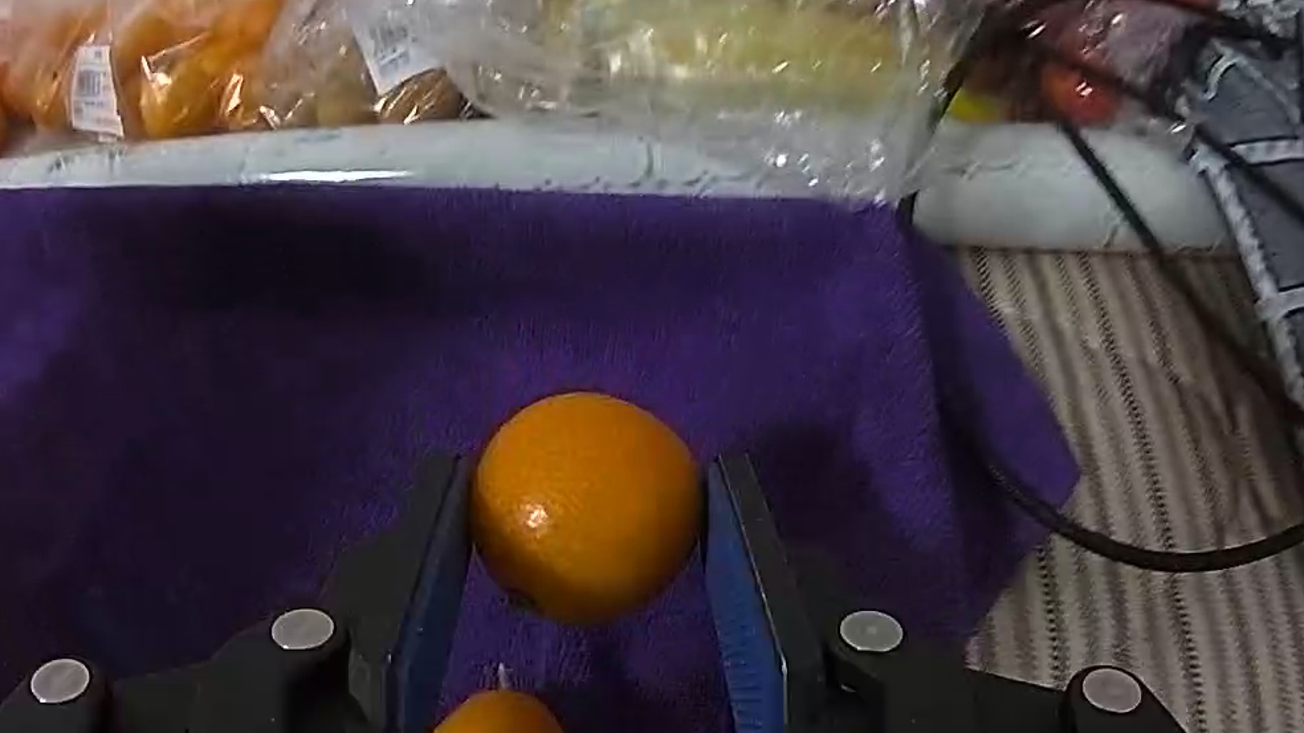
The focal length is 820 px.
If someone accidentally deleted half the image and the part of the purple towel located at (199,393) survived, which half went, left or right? right
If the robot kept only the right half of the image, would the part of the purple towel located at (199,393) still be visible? no
